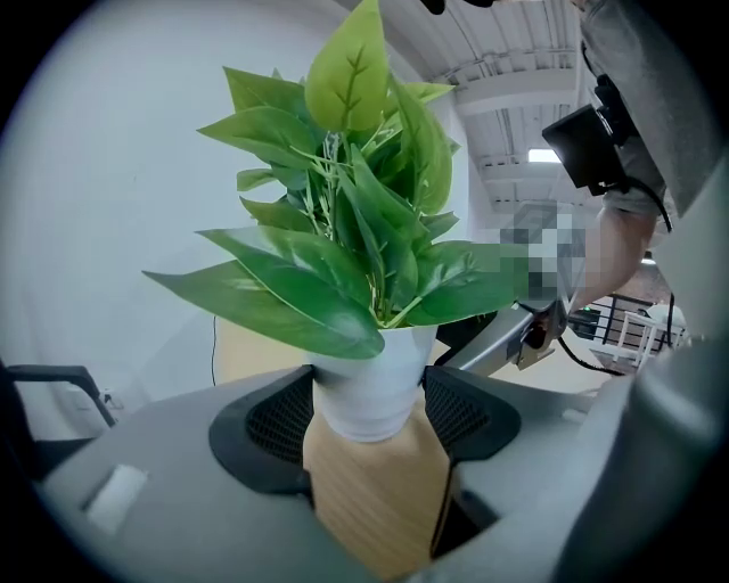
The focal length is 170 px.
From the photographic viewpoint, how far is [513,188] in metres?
2.487

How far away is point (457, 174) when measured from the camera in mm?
1067

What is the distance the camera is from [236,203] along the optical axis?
0.462m

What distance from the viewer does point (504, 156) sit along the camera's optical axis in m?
1.792

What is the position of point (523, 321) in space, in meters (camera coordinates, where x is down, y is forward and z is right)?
(0.023, 0.094, 0.109)

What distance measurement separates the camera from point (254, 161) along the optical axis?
0.463 metres

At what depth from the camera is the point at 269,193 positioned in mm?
534

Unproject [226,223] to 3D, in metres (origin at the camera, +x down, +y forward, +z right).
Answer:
(-0.214, 0.454, -0.459)

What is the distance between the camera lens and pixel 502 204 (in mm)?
3115

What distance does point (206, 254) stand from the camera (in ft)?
1.402

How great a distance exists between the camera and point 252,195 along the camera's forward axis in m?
0.493
